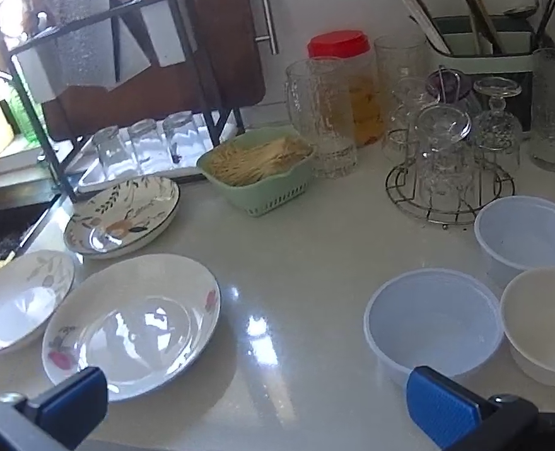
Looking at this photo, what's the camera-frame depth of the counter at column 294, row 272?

Somewhere near 20.1 in.

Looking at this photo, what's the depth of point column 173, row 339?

Somewhere near 17.9 in.

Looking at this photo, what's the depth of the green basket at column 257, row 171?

Somewhere near 22.8 in.

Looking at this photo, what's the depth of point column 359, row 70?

Somewhere near 25.2 in.

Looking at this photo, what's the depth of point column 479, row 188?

Somewhere near 21.7 in.

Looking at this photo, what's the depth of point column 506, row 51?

Somewhere near 23.5 in.

